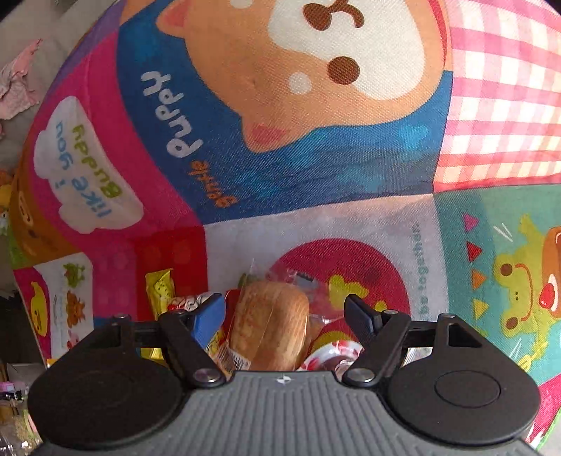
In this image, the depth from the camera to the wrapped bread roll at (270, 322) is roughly 17 cm.
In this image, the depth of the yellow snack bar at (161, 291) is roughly 22 cm.
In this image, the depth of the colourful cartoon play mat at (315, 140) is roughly 16 cm.
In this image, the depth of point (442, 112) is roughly 13 cm.
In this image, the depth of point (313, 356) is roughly 16 cm.
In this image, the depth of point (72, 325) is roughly 28 cm.
